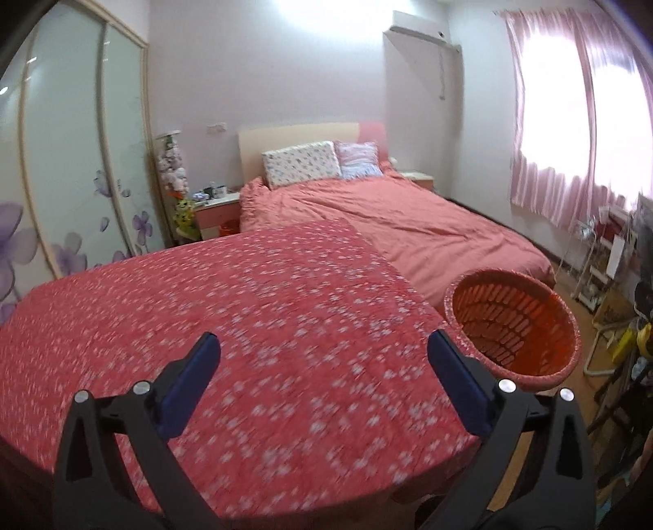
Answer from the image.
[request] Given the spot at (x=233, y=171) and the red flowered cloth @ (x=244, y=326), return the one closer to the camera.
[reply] The red flowered cloth @ (x=244, y=326) is nearer.
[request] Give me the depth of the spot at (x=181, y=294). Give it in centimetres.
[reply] Close to 38.7 cm.
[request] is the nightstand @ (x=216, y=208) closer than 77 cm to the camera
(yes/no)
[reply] no
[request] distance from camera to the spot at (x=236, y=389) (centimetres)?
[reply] Approximately 23.6 cm.
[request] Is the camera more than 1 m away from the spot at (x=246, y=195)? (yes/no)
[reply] yes
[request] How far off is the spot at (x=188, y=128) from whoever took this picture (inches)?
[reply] It's roughly 70.9 in from the lens.
